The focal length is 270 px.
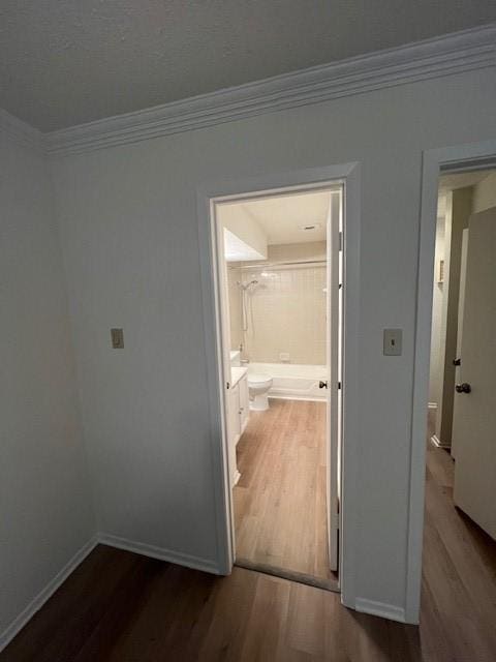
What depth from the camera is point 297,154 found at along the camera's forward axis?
3.68 ft

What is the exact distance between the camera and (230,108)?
45.2 inches

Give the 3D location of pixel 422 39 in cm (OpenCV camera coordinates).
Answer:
(59, -98, 92)

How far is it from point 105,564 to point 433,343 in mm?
3749

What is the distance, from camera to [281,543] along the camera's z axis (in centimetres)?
169

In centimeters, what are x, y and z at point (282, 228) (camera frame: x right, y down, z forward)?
(42, -123, 328)

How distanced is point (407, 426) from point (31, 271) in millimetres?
1905

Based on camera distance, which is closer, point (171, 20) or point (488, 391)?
point (171, 20)

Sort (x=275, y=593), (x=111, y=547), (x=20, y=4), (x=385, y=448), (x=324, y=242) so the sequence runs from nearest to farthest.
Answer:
(x=20, y=4) < (x=385, y=448) < (x=275, y=593) < (x=111, y=547) < (x=324, y=242)

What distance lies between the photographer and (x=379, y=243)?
1.09 meters

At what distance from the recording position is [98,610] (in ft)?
4.44

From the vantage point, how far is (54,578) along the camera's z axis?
1.47m

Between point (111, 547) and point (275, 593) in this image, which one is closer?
point (275, 593)

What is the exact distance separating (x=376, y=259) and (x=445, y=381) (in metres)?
2.01

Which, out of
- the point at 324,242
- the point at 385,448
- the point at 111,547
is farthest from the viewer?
the point at 324,242

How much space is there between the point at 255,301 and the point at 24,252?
3.45 meters

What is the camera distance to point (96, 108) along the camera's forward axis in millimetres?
1209

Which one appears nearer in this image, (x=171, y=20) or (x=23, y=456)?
(x=171, y=20)

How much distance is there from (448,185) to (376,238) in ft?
5.74

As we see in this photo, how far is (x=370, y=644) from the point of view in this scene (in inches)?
46.4

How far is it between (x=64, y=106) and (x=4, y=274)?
0.79 m

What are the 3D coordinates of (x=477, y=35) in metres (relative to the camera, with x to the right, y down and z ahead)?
(0.75, -0.96, 0.89)

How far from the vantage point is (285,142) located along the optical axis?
1.13 metres
